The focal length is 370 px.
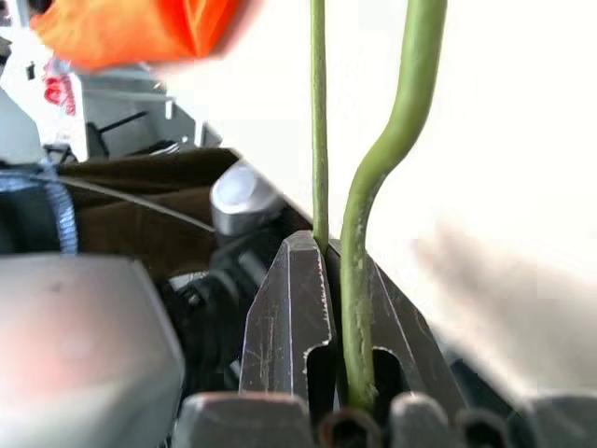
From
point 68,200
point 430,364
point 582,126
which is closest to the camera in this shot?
point 430,364

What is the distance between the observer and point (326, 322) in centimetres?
6.1

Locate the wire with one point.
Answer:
(392,140)

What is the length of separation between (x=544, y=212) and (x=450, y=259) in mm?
33

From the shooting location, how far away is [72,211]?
0.709m

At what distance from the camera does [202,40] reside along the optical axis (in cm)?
23.4

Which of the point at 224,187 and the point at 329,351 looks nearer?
the point at 329,351

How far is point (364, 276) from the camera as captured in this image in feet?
0.205

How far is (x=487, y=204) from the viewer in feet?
0.387

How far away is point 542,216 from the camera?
10.8 centimetres

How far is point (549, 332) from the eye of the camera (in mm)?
111

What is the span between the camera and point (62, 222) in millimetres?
695

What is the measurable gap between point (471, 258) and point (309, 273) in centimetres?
7.9

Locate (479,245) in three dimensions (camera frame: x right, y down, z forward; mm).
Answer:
(62, 7, 122)

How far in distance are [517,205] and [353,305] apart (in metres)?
0.080

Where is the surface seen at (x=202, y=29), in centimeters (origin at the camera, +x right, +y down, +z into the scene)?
(-5.7, -12.1, 22.9)

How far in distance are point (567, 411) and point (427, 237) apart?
0.305 feet

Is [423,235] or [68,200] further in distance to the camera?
[68,200]
